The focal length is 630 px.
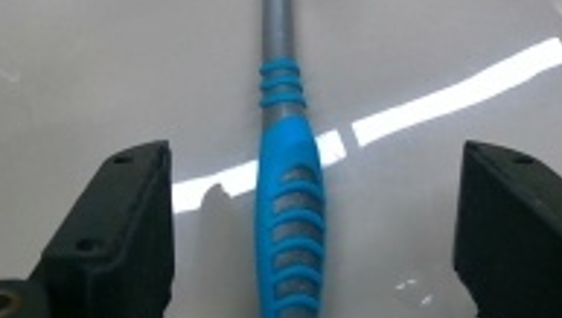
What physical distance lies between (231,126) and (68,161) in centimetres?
3.6

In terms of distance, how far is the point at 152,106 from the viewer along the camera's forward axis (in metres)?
0.133

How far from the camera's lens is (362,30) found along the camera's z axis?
0.131 metres

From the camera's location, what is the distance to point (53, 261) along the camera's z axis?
6.6cm

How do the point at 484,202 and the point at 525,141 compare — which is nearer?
the point at 484,202

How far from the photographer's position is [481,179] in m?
0.086

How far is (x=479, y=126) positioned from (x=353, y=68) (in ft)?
0.090

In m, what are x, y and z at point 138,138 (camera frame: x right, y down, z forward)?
(-0.030, -0.004, 0.132)

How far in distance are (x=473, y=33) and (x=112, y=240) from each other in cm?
9.0

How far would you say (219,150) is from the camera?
0.129 m

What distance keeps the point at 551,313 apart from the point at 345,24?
0.251 ft

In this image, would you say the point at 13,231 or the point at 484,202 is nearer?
the point at 484,202

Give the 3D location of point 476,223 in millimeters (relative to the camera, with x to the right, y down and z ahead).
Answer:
(27, 9, 88)

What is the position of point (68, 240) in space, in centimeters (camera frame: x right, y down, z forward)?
(-2.3, 0.9, 6.9)

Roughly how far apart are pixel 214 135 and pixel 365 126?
3.1cm

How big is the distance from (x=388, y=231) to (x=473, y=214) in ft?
0.117

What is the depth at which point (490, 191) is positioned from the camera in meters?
0.084

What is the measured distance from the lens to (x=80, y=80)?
13.6 cm

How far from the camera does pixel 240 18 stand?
0.134 meters

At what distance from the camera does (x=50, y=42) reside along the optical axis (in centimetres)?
13.9
